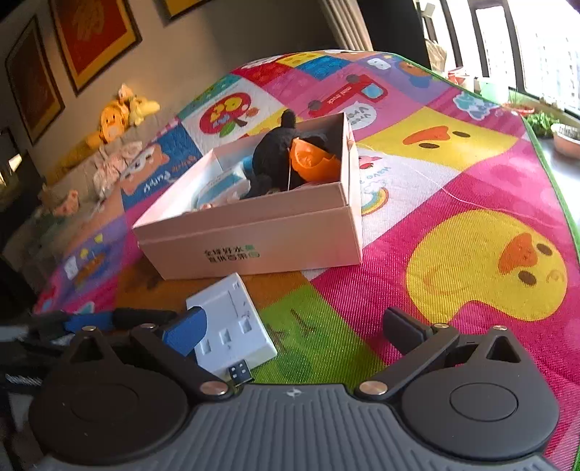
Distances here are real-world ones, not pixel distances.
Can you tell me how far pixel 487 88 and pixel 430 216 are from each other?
8.611ft

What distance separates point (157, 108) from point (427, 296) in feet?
5.080

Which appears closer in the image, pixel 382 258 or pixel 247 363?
pixel 247 363

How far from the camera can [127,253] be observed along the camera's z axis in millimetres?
350

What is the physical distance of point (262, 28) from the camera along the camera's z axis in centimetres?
104.8

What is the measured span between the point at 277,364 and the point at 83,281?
0.374m

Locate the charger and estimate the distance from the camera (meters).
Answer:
(232, 322), 0.164 meters

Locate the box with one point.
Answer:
(254, 243)

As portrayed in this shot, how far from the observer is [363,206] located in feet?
0.810

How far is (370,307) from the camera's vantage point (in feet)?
0.529

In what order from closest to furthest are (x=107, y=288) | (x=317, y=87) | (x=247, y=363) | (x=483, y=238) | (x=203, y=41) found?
(x=247, y=363)
(x=483, y=238)
(x=107, y=288)
(x=317, y=87)
(x=203, y=41)

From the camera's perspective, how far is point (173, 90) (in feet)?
4.111

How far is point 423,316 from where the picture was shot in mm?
142

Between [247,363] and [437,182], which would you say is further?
[437,182]

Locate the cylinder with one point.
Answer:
(145, 317)

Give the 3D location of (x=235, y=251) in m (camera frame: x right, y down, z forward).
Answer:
(-0.045, 0.005, 0.206)

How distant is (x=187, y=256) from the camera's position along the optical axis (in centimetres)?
22.2

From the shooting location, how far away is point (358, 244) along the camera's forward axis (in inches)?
7.11

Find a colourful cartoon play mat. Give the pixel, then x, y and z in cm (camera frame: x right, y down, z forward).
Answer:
(471, 261), at (12.3, 1.1, 15.7)

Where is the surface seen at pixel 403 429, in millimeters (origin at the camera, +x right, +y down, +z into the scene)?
(23, 38, 43)
